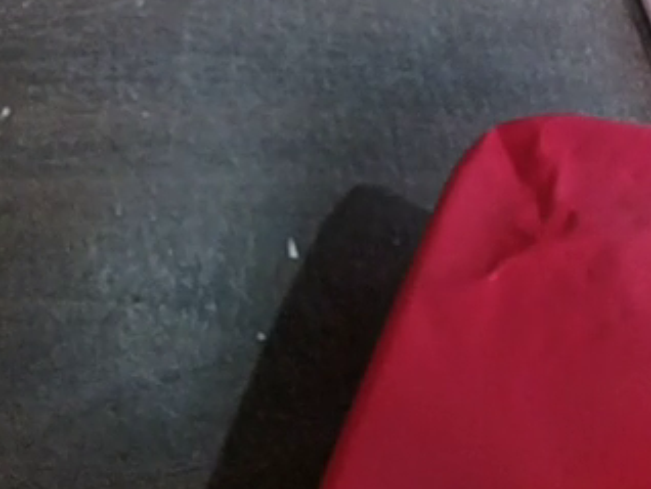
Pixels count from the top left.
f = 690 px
Query: Calculate the distance from the surface at (361, 107) to the surface at (414, 129).
Result: Roughly 0.017 m in a straight line.
Query: what depth is the surface at (361, 107) at
Result: Around 0.175 m.
Query: Check which of the surface at (91, 397) and the surface at (414, 129) is farther from the camera.
Result: The surface at (414, 129) is the more distant one.
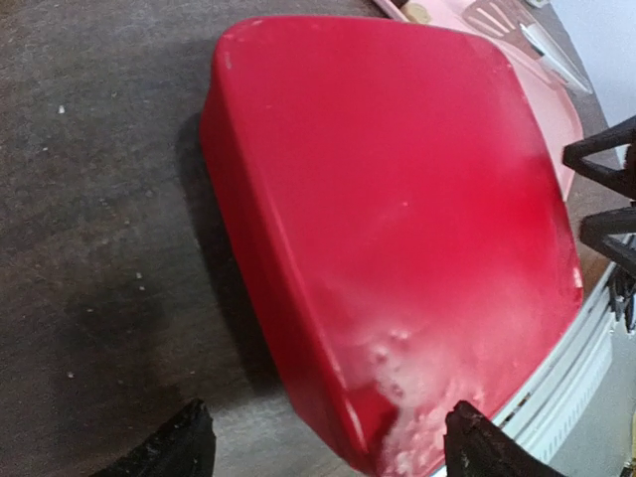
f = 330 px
Query: Calculate the distance from the surface at (497, 444) to the surface at (539, 30).
Result: Roughly 0.413 m in a straight line.
Query: what depth is the surface at (450, 19) at
Result: Around 0.247 m.
Query: Check which of the surface at (430, 60) and the surface at (539, 30) is farther from the camera.
Result: The surface at (539, 30) is the more distant one.
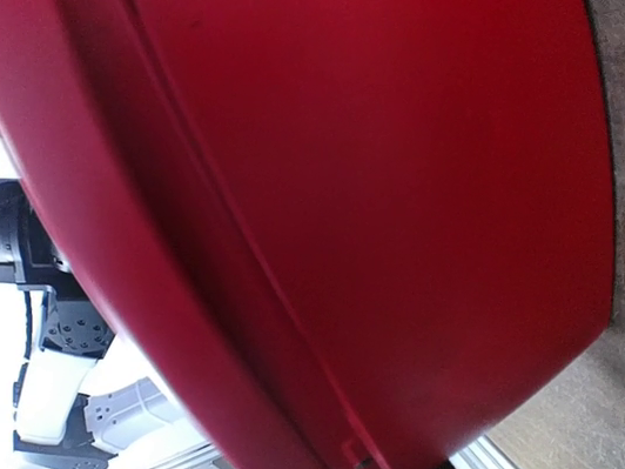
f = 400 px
Query: Calculate the distance from the surface at (75, 228) to the surface at (570, 424).
Result: Roughly 0.129 m in a straight line.
Query: what depth is the surface at (75, 228) at
Result: Around 0.036 m.
Query: Check which of the surface at (435, 401) and the surface at (65, 75) is farther from the camera.
Result: The surface at (435, 401) is the more distant one.
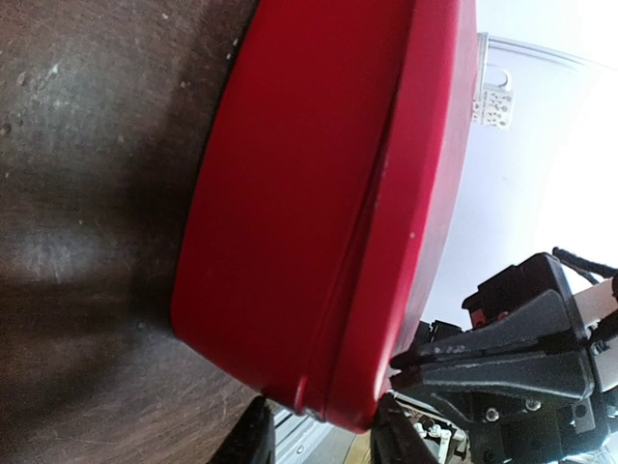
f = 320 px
Query: Calculate the distance from the surface at (377, 188) to the surface at (189, 44).
Result: Roughly 0.067 m in a straight line.
Query: what depth is the surface at (377, 188) at
Result: Around 0.075 m.
